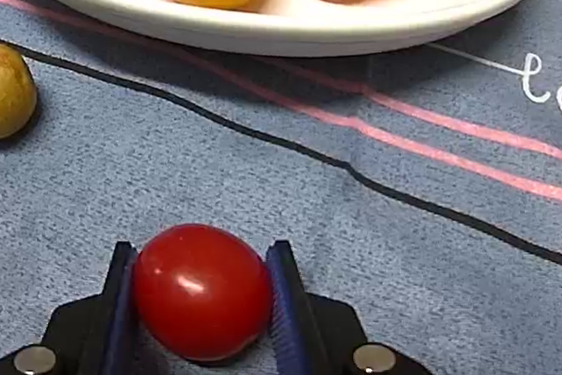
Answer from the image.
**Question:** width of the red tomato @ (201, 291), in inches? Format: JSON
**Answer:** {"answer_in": 1.2}

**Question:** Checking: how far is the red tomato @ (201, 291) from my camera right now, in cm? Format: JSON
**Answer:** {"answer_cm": 10.1}

